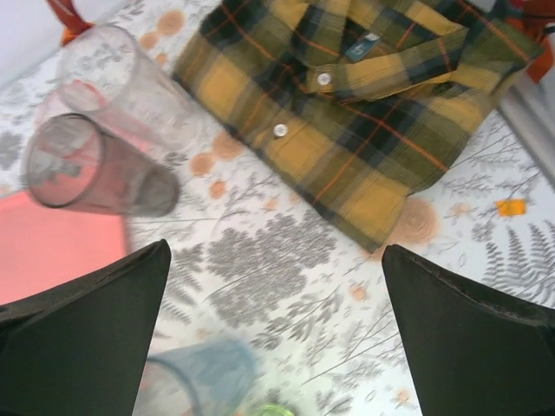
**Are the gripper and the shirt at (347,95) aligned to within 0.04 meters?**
No

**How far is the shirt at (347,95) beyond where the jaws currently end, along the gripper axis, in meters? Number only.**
0.22

